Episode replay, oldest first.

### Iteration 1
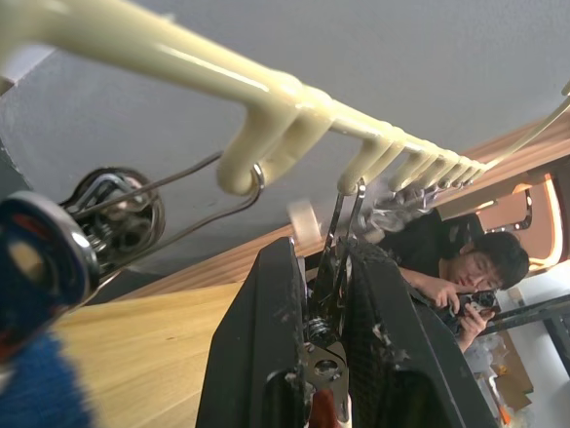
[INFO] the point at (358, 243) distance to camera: 0.085m.
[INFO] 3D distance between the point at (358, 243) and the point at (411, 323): 0.024m.

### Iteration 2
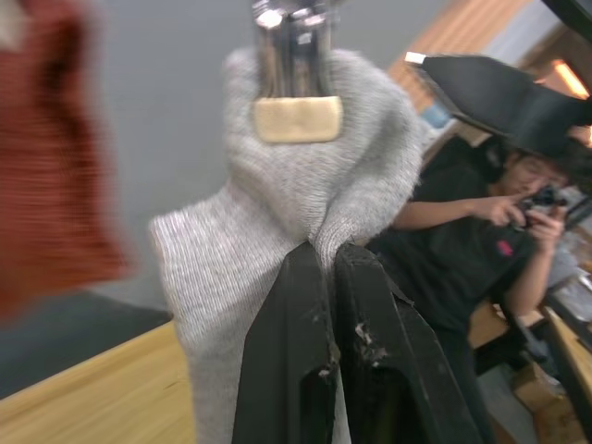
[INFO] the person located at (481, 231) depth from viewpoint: 1.017m.
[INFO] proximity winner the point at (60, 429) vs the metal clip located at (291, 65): The metal clip located at (291, 65).
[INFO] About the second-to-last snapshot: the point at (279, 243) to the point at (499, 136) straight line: 0.405m.
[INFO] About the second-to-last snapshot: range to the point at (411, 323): 0.066m.
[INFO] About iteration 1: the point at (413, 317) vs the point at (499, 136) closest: The point at (413, 317).
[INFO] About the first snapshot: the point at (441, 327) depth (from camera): 0.069m.
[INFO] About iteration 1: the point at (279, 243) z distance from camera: 0.085m.
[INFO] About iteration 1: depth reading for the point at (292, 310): 0.068m.
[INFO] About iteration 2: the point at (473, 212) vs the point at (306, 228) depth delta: 0.849m.
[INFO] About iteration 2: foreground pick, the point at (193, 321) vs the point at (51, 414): The point at (193, 321).
